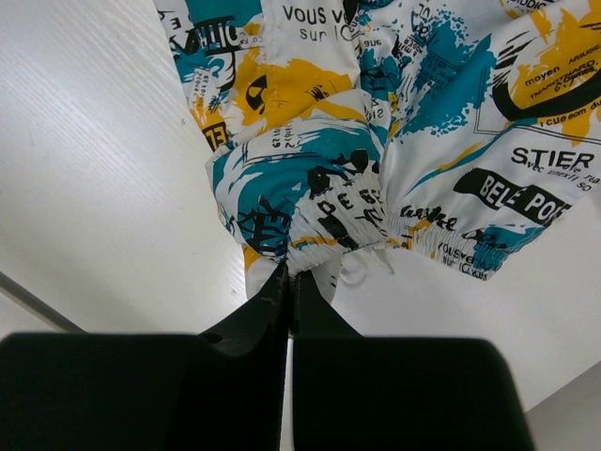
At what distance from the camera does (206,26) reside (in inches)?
8.95

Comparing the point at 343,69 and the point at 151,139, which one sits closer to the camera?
the point at 343,69

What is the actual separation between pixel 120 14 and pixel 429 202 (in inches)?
9.65

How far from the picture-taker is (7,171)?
0.881 ft

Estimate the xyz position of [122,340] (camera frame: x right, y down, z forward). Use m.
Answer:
(-0.017, 0.011, 0.034)

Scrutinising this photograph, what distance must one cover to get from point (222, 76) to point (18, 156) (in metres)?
0.167

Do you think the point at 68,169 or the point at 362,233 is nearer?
the point at 362,233

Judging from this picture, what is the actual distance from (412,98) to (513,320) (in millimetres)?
224

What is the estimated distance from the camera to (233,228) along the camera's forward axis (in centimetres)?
15.5

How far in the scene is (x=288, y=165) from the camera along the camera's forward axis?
14.4cm

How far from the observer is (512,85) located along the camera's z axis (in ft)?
0.789

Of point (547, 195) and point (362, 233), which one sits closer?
point (362, 233)

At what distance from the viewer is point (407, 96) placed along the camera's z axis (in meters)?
0.254

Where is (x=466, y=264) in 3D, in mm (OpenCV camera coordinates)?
(118, 31, 274)

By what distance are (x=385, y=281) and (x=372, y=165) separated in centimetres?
18.8

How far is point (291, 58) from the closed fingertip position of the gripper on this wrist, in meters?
0.135

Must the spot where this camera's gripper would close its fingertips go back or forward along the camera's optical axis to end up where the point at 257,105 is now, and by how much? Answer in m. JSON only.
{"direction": "forward", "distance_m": 0.075}

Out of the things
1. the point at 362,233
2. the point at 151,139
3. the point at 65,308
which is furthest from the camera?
the point at 65,308

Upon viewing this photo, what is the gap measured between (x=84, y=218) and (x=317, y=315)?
26.2 cm

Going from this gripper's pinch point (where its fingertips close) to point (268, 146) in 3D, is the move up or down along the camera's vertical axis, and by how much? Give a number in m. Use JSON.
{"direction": "up", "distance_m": 0.050}

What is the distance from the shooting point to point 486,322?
33.3cm

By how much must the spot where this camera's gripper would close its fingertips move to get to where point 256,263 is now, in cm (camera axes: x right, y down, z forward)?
(-1.7, -0.1, 1.1)

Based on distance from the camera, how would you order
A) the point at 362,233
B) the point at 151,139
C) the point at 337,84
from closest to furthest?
the point at 362,233 → the point at 337,84 → the point at 151,139

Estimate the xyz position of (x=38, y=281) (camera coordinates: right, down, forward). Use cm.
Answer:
(-22.2, 4.8, 29.8)

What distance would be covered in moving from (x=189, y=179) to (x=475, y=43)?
0.727 ft

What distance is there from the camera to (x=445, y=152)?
257 millimetres

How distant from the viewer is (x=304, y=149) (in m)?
0.146
